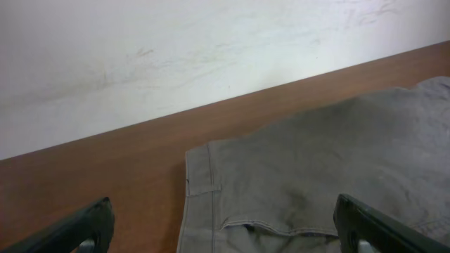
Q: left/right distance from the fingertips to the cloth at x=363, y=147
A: From here, 7.8 inches right.
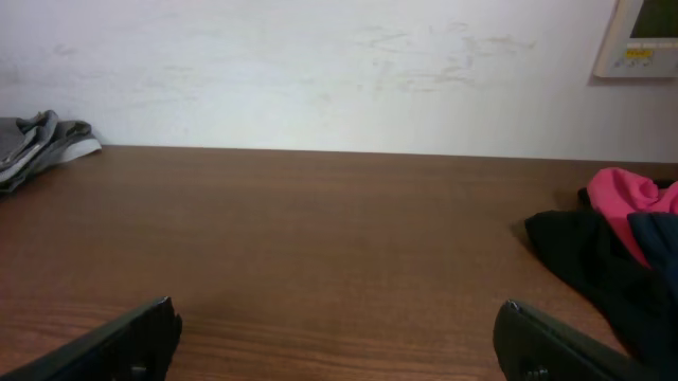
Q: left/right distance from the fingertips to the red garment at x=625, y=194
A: From here, 13.1 inches right.
